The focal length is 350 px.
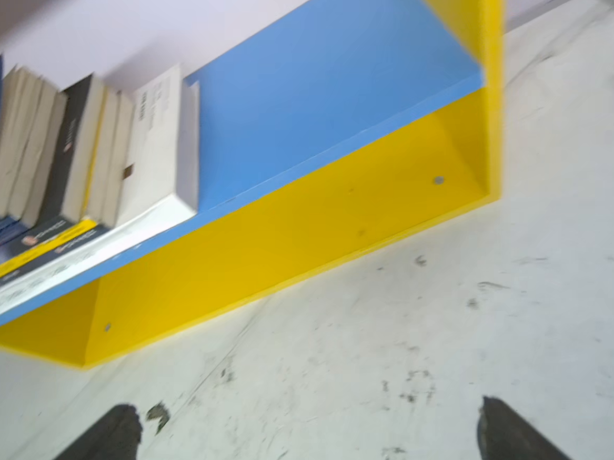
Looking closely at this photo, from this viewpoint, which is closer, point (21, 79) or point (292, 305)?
point (21, 79)

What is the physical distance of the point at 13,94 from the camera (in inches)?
10.16

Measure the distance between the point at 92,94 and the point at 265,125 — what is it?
15.1 centimetres

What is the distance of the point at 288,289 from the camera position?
0.378 m

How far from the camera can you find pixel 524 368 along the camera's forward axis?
26.3 centimetres

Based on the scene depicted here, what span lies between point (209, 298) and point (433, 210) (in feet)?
0.840

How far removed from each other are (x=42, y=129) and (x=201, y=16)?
20.5 cm

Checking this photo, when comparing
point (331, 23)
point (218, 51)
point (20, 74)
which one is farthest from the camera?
point (218, 51)

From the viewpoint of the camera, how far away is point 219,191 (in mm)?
271

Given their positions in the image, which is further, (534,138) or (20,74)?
(534,138)

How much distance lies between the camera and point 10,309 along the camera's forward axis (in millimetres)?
319

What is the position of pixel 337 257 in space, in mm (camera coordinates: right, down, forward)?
(30, 25, 359)

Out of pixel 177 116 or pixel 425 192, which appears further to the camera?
pixel 425 192

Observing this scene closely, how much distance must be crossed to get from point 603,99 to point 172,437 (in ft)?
1.669

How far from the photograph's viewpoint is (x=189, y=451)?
1.110ft

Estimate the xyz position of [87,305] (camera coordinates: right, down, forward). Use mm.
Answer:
(-287, 91, 464)

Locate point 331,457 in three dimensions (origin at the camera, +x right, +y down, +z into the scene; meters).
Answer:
(0.019, 0.169, 0.288)

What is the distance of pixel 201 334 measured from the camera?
0.397 meters

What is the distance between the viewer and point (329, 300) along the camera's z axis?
0.352 meters

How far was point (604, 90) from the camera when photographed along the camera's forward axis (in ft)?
1.087

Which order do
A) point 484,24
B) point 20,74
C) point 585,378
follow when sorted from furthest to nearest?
1. point 20,74
2. point 585,378
3. point 484,24

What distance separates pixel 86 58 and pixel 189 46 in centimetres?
11.6

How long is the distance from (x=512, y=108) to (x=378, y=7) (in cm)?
17.5
